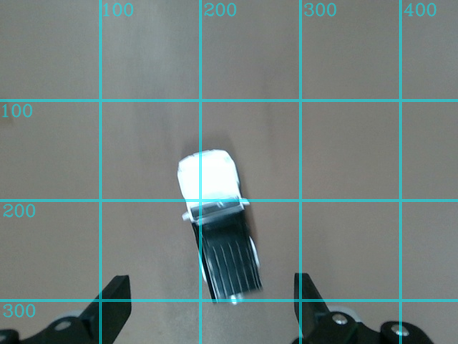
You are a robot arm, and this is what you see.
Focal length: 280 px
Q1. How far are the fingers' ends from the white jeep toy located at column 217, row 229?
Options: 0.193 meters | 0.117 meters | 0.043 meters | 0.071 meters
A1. 0.071 meters

